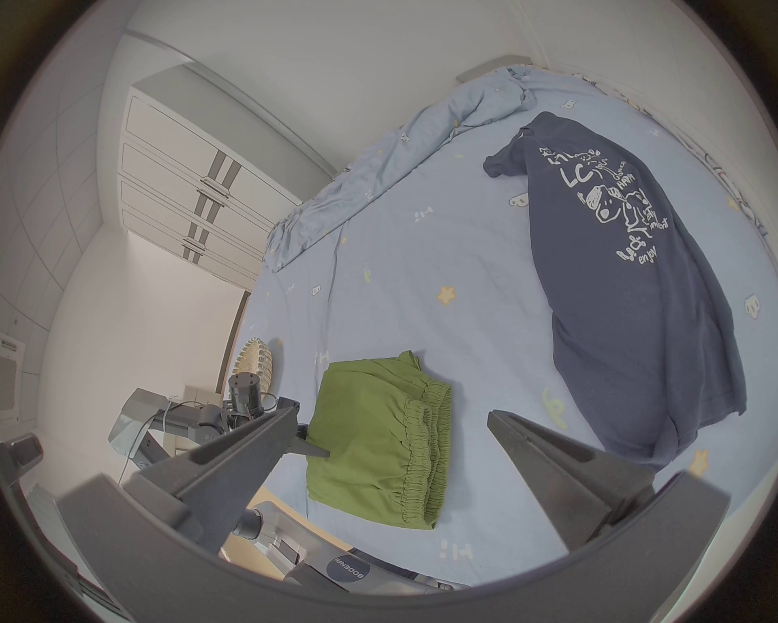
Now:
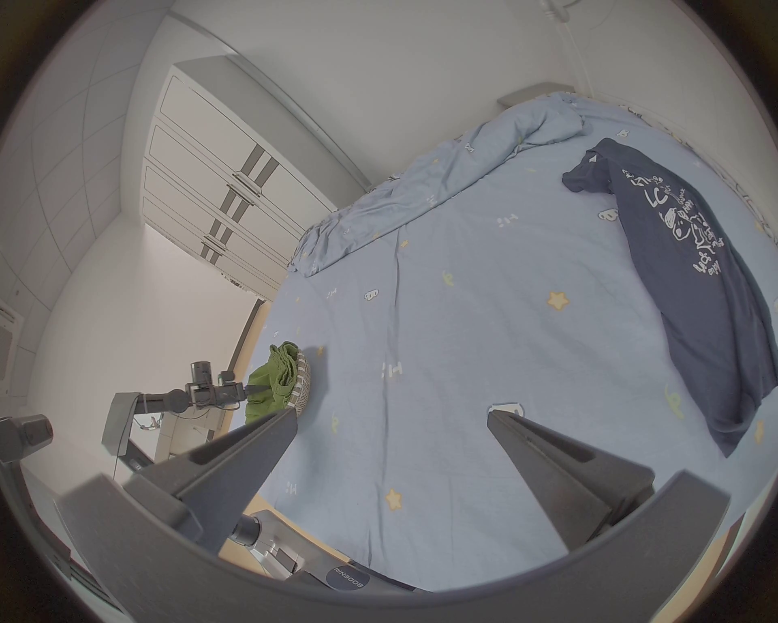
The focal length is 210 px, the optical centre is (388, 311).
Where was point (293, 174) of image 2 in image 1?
[256, 174]
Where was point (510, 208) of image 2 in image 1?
[430, 200]
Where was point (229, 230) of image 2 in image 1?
[205, 231]
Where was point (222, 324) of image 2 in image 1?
[212, 319]
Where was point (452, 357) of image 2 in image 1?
[360, 347]
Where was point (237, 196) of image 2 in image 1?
[208, 199]
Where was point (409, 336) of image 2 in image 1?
[335, 328]
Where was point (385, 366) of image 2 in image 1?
[317, 354]
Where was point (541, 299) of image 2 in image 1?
[432, 294]
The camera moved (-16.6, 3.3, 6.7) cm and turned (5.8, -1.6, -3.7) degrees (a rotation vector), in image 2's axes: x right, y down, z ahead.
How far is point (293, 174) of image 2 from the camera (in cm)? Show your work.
In image 1: (256, 174)
Lens distortion: too large to triangulate
Depth by eye: about 106.8 cm
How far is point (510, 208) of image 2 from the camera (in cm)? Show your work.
In image 1: (430, 200)
Lens distortion: too large to triangulate
Depth by eye: about 43.9 cm
